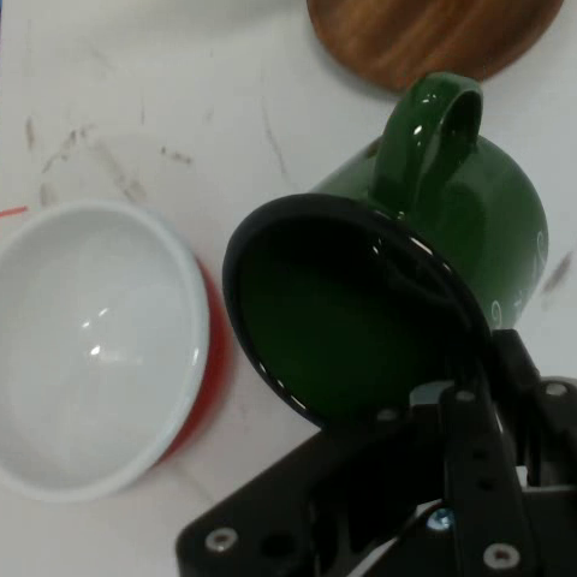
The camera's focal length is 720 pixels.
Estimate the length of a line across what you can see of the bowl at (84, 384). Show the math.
True size ≈ 14.1 cm
Edges: (96, 201), (96, 498)
Size in pixels = 498 - 201 = 297 px
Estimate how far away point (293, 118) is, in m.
0.41
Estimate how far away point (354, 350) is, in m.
0.25
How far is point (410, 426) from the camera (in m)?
0.14
